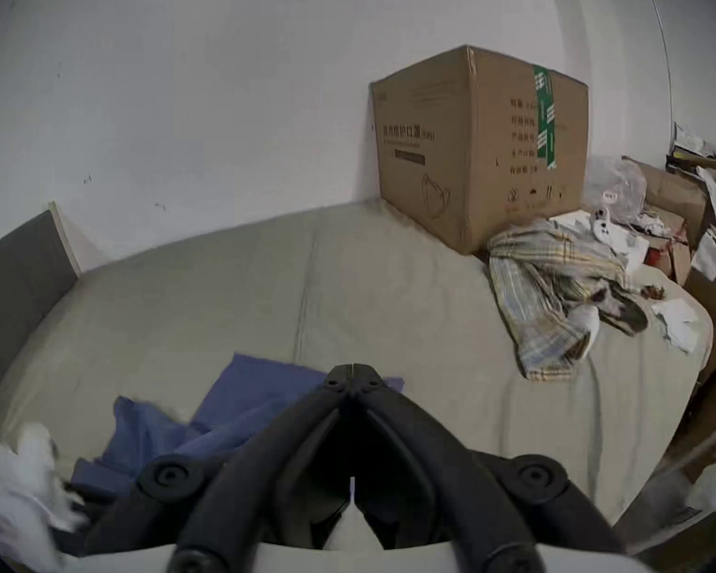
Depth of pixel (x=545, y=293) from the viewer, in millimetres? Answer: 408
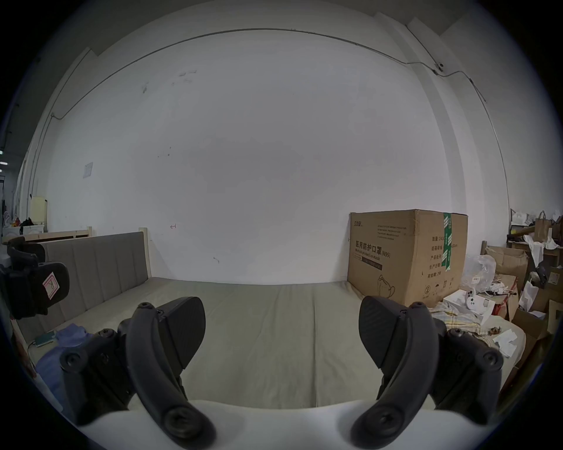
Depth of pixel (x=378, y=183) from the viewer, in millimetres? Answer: 1111
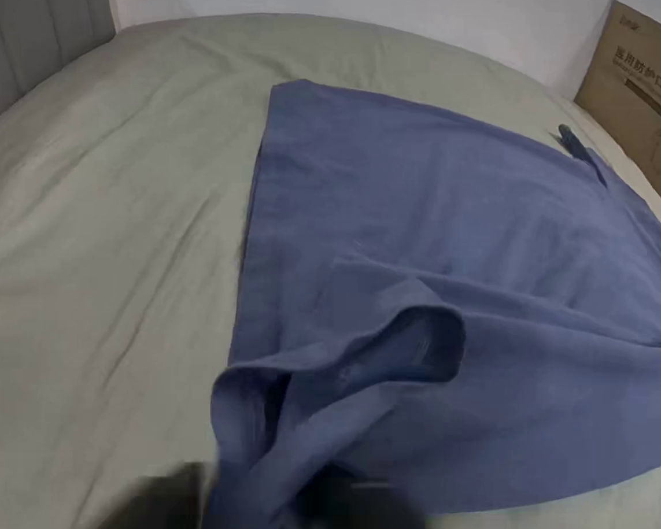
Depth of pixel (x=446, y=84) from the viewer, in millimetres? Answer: 471
